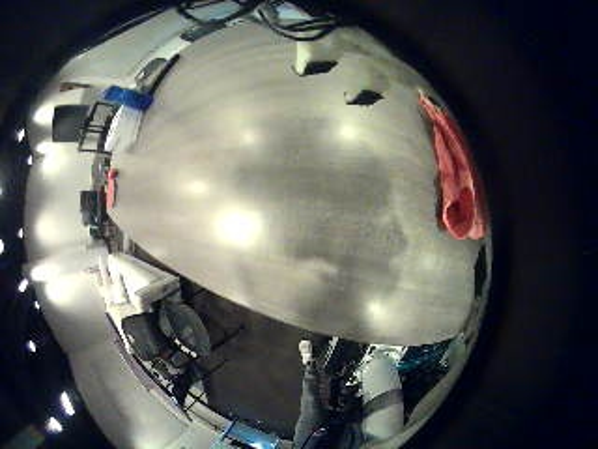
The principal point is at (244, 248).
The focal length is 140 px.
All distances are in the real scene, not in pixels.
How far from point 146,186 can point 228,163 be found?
300 mm

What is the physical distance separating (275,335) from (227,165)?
1.28 m

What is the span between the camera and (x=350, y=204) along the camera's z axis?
0.14m

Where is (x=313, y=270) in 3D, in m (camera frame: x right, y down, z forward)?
(0.094, 0.029, 0.177)

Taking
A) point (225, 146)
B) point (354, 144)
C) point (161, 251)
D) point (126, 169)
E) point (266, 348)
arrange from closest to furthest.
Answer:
point (354, 144)
point (225, 146)
point (161, 251)
point (126, 169)
point (266, 348)

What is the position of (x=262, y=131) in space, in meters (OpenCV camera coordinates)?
(0.030, -0.181, 0.175)

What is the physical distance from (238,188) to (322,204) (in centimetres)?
12.6

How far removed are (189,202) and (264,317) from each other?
110.9 cm

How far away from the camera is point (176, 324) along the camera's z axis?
3.391 feet

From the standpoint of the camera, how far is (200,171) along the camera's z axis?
0.24 m

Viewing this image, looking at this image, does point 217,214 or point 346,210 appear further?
point 217,214

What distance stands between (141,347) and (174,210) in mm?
1191

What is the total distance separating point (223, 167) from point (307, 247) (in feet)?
0.61

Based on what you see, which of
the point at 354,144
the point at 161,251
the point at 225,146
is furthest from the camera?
the point at 161,251

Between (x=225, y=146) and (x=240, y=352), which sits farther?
(x=240, y=352)

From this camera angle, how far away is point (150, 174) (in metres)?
0.33

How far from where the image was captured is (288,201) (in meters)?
0.18

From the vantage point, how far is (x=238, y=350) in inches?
51.91

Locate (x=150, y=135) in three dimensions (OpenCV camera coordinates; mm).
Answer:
(-308, -376, 322)

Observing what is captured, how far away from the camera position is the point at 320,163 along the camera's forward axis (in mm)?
150

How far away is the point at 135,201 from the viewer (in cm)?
39.1

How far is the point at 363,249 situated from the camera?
14.2cm

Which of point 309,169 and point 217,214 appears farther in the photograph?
point 217,214
